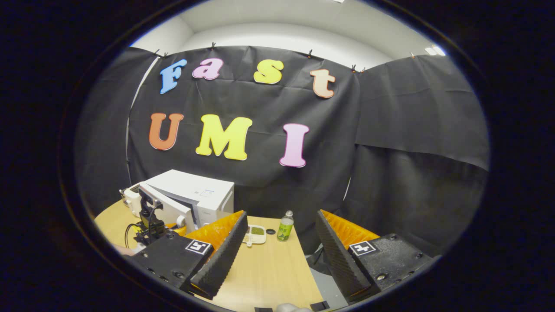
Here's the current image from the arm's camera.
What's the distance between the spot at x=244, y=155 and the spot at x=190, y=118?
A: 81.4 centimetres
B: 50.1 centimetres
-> B: 50.1 centimetres
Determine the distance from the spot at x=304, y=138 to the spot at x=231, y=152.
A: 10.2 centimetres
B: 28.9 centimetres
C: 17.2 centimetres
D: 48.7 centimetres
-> D: 48.7 centimetres
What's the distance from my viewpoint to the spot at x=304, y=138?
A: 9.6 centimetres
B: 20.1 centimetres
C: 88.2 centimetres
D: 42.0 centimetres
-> C: 88.2 centimetres
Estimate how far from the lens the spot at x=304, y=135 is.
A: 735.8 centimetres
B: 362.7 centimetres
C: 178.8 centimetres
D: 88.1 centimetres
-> D: 88.1 centimetres
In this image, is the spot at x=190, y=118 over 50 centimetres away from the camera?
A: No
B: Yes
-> B: Yes
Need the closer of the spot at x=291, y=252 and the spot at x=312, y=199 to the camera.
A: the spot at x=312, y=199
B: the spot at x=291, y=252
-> B: the spot at x=291, y=252
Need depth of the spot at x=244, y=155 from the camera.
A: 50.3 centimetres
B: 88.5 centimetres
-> B: 88.5 centimetres
